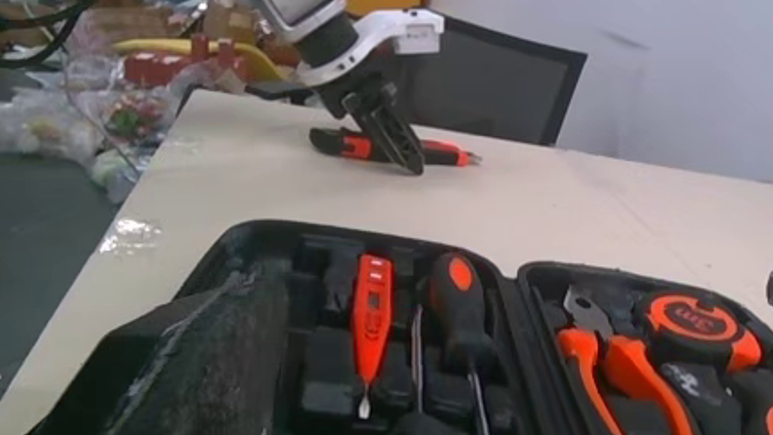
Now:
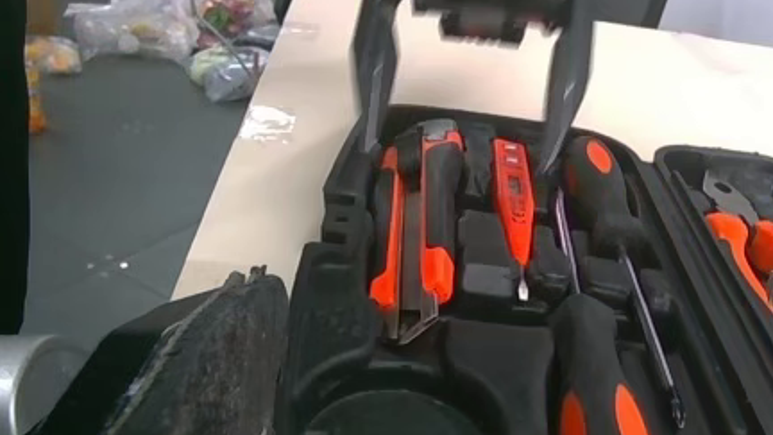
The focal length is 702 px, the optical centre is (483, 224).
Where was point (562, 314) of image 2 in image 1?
[398, 431]
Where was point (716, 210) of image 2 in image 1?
[572, 326]
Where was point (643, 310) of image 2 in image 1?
[483, 427]
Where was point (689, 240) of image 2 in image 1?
[536, 356]
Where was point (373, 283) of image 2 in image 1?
hidden
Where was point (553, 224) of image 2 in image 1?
[407, 341]
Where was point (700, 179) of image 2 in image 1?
[562, 295]
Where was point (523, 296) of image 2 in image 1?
[363, 414]
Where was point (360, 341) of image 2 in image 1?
out of view
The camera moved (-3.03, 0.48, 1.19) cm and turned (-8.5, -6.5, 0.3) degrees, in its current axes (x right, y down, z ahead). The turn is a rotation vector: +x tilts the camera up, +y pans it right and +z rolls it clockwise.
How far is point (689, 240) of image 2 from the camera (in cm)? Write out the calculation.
In image 1: (536, 356)
Lens distortion: small
Corrected for the turn = (536, 356) rotated by (8.5, 6.5, -0.3) degrees = (616, 251)
Shift in x = 616 − 689 = -73 px
Pixels from centre = 616 − 483 = 133 px
Depth = (focal length × move right − pixels from centre × move ahead) / shift = (702 × (-3.03) − 133 × 1.19) / (-73) = (-2127.06 − 158.27) / (-73) = -2285.33 / (-73) = 31.3 cm
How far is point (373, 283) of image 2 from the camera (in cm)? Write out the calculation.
In image 1: hidden, so can't triangulate
Depth by eye ≈ 25.2 cm
